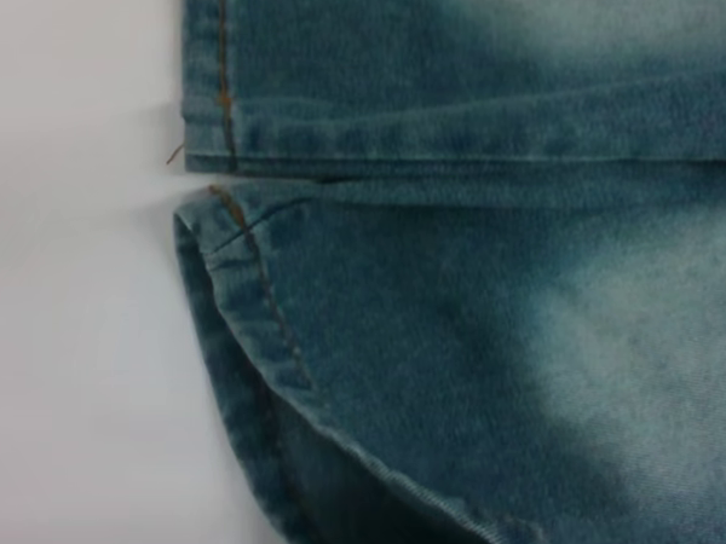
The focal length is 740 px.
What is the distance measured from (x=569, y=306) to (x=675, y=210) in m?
0.046

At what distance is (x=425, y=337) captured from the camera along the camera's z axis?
234 mm

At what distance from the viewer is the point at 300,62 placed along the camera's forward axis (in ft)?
0.800

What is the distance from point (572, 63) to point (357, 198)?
8.8 cm

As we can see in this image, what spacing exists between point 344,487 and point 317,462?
0.011m

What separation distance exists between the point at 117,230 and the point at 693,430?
0.625ft

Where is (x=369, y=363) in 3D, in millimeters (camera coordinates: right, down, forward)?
(2, 29, 232)

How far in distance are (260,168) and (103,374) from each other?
3.17 inches

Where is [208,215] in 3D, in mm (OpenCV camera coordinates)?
(-47, -17, 225)

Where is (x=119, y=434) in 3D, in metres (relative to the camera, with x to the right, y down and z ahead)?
(-0.075, 0.050, 0.228)

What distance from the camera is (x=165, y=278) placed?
23.4 cm

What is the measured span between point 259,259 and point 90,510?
9.2 centimetres

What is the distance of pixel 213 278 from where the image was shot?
23.0cm

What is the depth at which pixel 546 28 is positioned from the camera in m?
0.249

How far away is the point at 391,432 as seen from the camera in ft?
0.748

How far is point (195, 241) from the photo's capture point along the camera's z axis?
230 mm

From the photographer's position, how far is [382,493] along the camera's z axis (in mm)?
224

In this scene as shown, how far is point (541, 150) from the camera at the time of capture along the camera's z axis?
220mm
